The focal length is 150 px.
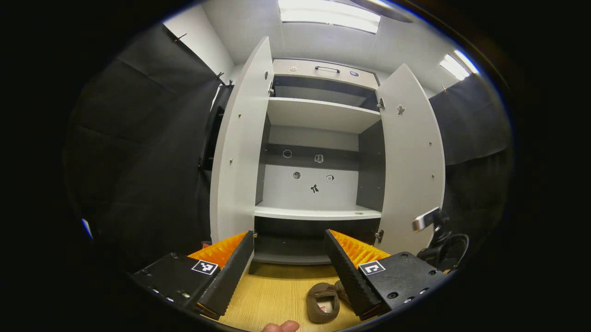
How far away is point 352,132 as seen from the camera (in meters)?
0.77

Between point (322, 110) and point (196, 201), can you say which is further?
point (196, 201)

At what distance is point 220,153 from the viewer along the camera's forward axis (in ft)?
0.71

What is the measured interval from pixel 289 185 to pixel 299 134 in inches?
12.17

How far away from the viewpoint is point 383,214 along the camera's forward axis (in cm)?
49.5

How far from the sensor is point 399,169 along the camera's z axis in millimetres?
444

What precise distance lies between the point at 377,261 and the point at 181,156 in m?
1.04

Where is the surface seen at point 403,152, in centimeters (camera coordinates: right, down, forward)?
(38.9, -6.1, 42.1)

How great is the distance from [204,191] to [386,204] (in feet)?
3.63

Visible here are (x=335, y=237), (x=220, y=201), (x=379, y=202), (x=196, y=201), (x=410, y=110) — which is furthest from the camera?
(x=196, y=201)

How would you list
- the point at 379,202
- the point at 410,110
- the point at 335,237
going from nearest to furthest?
the point at 335,237 → the point at 410,110 → the point at 379,202

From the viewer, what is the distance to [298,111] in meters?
0.62

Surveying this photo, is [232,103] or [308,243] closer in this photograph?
[232,103]

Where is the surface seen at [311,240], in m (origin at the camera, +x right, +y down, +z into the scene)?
(0.091, 0.448, 0.717)

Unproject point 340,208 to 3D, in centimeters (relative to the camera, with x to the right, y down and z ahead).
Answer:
(23.7, 24.0, 72.2)

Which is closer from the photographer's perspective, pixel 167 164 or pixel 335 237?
pixel 335 237

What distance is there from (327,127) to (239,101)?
592 mm

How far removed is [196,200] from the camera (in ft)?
2.75

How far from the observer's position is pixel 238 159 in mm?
298

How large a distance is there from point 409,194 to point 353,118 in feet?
1.50

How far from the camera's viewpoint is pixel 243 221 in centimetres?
35.3

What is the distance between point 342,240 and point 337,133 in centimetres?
72.3

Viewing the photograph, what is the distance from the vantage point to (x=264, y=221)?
0.73 m
